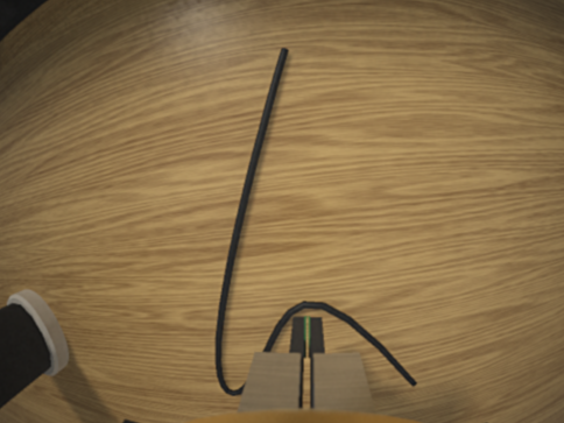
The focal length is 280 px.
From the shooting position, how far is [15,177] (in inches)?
7.15

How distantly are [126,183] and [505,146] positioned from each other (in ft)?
0.860

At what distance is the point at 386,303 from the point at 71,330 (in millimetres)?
267

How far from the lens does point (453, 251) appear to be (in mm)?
154

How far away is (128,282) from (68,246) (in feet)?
0.224

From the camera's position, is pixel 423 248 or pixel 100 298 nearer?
pixel 423 248

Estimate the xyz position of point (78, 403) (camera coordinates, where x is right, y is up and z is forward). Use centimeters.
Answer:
(-23.6, -20.9, 19.9)

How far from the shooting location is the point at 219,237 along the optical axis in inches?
6.55

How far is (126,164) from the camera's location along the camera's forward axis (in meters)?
0.168

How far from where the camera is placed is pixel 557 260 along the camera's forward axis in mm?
145

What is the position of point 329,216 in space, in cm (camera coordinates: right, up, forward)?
(2.7, -0.3, 16.0)

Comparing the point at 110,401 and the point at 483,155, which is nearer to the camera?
the point at 483,155

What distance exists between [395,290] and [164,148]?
17.2 cm

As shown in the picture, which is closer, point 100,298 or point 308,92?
point 308,92

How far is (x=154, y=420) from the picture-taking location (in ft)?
0.617

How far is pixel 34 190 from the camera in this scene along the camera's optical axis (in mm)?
179

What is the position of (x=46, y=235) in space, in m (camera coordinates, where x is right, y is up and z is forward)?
(-0.207, -0.018, 0.181)

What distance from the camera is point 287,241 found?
0.534ft

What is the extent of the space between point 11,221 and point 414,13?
393 millimetres

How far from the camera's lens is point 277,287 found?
0.166 m

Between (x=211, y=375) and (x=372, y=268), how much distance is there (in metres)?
0.140
